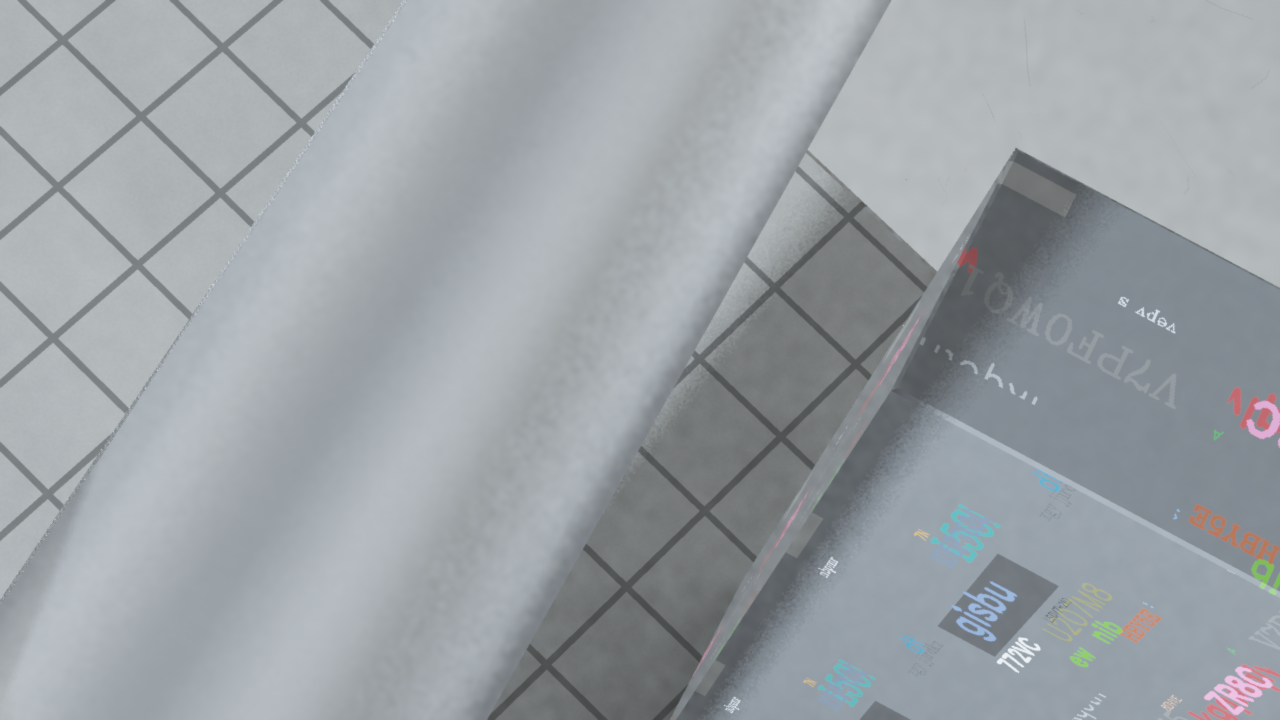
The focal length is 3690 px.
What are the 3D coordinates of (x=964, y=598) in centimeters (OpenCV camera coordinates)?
(6.8, 5.0, 77.4)

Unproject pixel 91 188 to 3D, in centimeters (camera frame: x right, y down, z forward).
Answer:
(-14.9, -4.7, 100.6)

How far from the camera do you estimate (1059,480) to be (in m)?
0.70

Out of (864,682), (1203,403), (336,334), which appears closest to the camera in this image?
(336,334)

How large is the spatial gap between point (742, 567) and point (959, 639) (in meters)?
0.21

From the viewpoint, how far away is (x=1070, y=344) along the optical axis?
0.71 meters

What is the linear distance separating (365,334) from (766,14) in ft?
0.25

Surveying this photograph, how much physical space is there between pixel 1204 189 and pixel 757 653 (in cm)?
58.4

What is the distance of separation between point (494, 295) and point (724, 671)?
1.538 ft

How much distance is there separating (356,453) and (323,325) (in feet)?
0.06

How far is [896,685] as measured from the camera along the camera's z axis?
0.84m

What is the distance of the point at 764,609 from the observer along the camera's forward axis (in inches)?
32.84

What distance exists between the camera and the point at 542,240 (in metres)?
0.43

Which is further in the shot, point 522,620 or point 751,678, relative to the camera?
point 751,678

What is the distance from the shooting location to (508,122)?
43.5cm

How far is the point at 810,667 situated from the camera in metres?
0.85

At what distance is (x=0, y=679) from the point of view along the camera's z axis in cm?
39.1

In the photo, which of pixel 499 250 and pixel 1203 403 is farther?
pixel 1203 403

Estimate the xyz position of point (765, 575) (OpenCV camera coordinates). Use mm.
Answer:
(29, 49, 844)

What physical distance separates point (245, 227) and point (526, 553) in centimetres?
60.0

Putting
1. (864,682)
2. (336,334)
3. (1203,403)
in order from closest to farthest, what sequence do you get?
(336,334)
(1203,403)
(864,682)

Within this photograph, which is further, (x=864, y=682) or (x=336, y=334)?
(x=864, y=682)

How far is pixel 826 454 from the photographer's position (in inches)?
34.13
